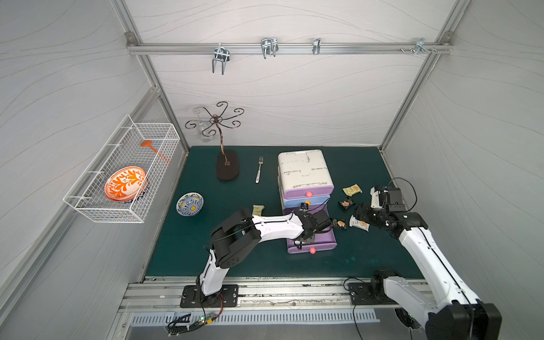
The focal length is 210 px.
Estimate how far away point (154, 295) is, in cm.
75.1
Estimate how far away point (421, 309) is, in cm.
50.6
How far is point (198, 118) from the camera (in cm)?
95.1
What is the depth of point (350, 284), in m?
0.772
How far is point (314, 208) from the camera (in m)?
0.818
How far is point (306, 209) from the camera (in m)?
0.825
